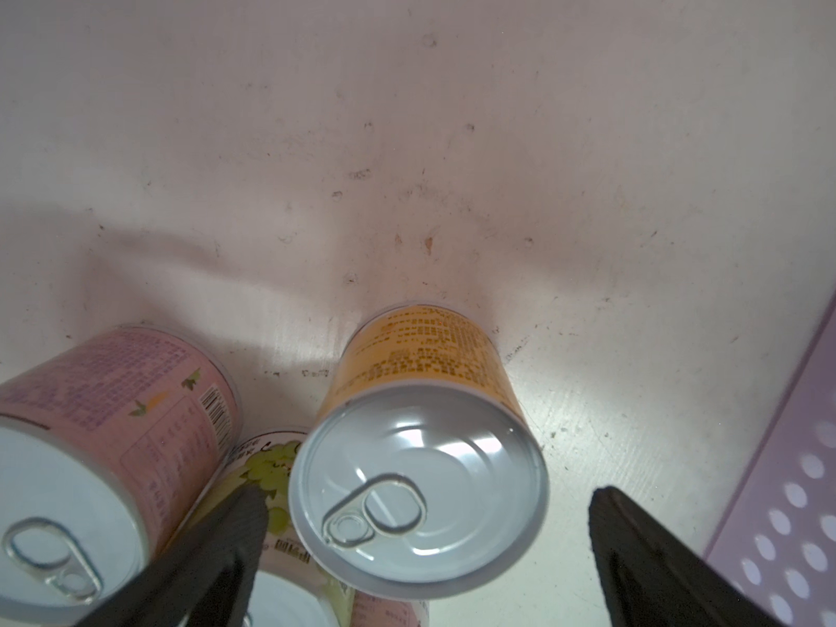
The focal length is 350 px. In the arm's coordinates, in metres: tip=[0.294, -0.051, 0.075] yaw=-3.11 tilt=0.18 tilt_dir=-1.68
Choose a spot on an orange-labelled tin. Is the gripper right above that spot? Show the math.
Orange-labelled tin: pixel (419, 483)
Going straight down, the gripper lands at: (424, 488)
Offset right in the image ≈ -0.002 m
Offset up in the image ≈ 0.001 m
Image right, in the arm's axes = (cos(yaw), sin(yaw)) = (cos(-3.11), sin(-3.11)) = (-1.000, -0.032)
Image up, in the arm's axes = (-sin(yaw), cos(yaw)) = (0.032, -1.000)
Move = offset right × image right + offset up × image up = -0.002 × (-1.000, -0.032) + 0.001 × (0.032, -1.000) = (0.002, -0.001) m
Target = tip + move = (0.294, -0.051) + (0.002, -0.001) = (0.296, -0.052) m
Distance to move = √(0.002² + (-0.001)²) = 0.002 m
Lined up (within 0.02 m)? 0.002 < 0.02, so yes
